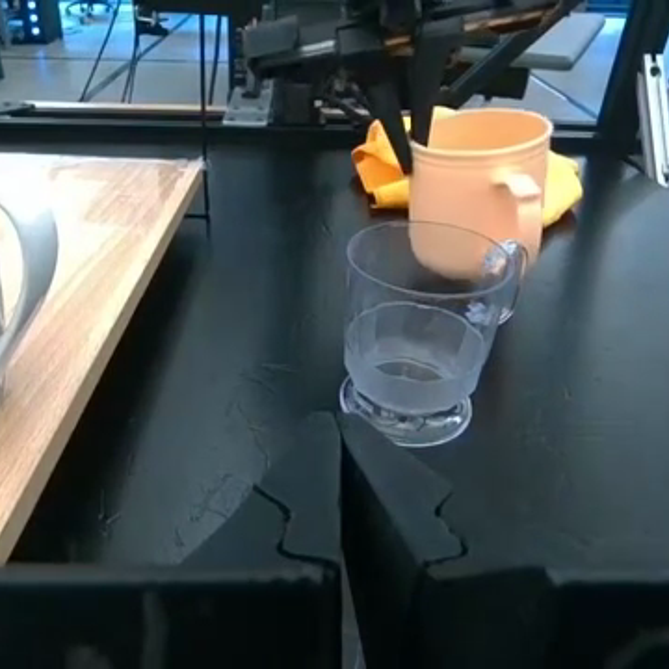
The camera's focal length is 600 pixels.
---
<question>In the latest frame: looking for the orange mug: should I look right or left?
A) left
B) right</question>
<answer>B)</answer>
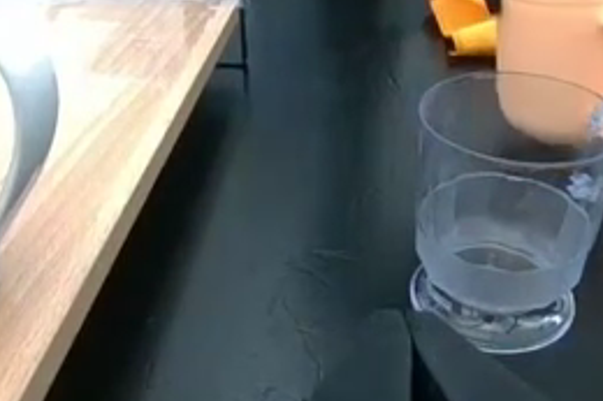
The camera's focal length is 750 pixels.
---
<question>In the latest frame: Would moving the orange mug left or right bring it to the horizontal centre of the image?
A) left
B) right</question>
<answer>A)</answer>
